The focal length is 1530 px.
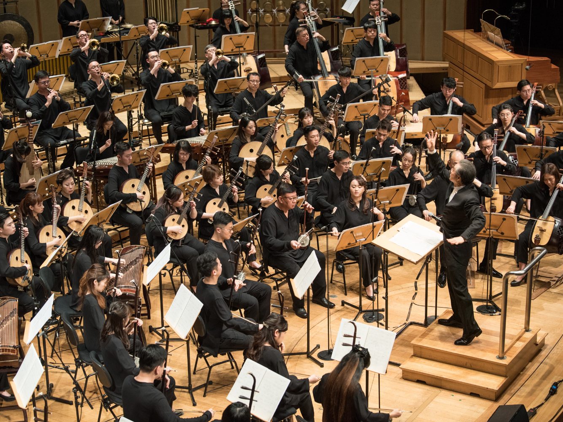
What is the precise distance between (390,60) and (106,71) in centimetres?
542

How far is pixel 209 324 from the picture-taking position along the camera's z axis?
12.3 m

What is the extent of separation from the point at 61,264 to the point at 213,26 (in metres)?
10.9

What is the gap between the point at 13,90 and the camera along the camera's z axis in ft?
67.2

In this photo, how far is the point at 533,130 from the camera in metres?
19.9

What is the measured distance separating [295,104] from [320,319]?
33.1ft

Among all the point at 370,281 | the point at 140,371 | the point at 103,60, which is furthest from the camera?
the point at 103,60

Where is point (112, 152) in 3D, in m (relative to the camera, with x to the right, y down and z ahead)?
(-2.08, -0.72, 18.81)

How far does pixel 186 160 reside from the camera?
687 inches

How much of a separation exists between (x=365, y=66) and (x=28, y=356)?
12067 mm

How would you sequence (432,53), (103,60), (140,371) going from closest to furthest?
(140,371) → (103,60) → (432,53)

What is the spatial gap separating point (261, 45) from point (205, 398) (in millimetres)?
18136

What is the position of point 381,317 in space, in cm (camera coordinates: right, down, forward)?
(95, 102, 1461)

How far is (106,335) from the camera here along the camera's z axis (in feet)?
35.7

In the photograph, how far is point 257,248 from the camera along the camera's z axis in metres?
17.7

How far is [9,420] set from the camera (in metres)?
12.0

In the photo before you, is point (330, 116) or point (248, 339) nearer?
point (248, 339)

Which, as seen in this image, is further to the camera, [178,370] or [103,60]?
[103,60]

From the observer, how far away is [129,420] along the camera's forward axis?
8.84 m

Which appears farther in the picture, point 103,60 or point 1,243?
point 103,60

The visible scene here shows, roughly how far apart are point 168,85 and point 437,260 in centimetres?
577

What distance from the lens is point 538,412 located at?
37.7 feet

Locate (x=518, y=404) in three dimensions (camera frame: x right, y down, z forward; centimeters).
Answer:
(175, 142, 1130)
